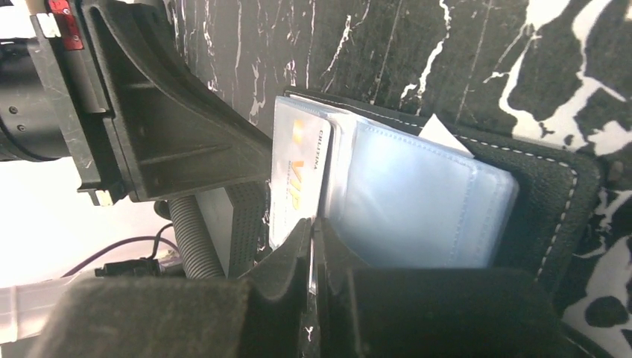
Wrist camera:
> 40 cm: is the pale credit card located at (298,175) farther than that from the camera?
No.
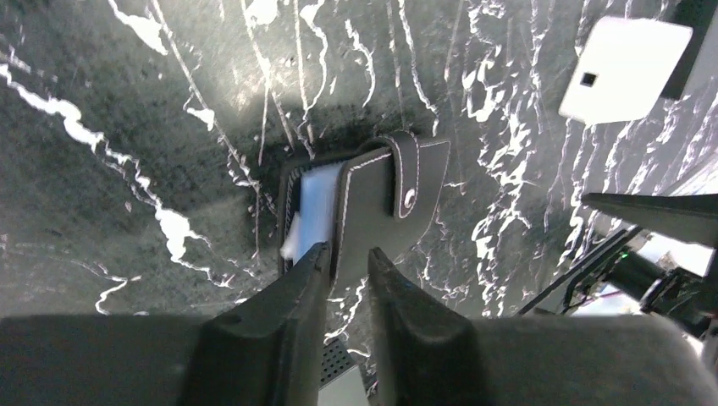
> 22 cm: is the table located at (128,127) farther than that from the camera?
No.
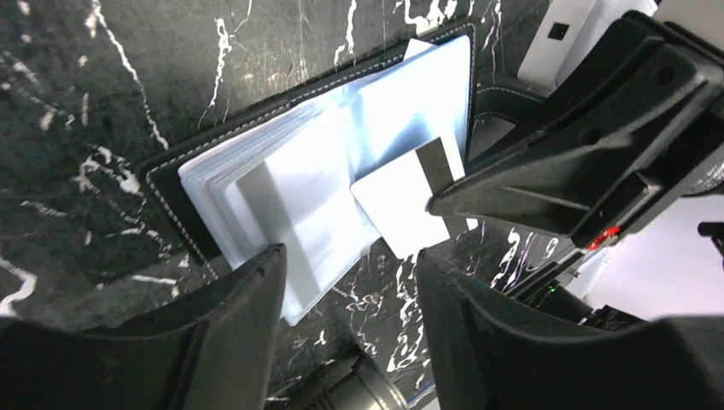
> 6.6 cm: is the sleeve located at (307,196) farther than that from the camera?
Yes.
